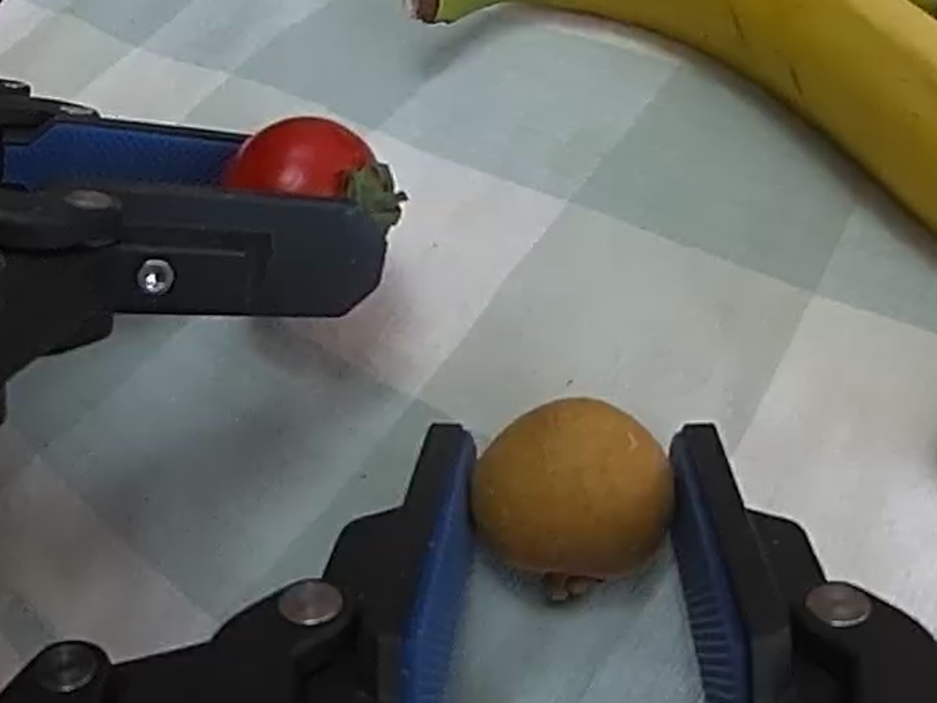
Question: To push the kiwi toward the tomato at (298, 158), which side of the kiwi does my hand go on, left or right, from the camera's view?
Answer: Right

Question: To make the kiwi's bounding box enclose the tomato at (298, 158) as well, do you extend it on the right or left side?
Answer: Left

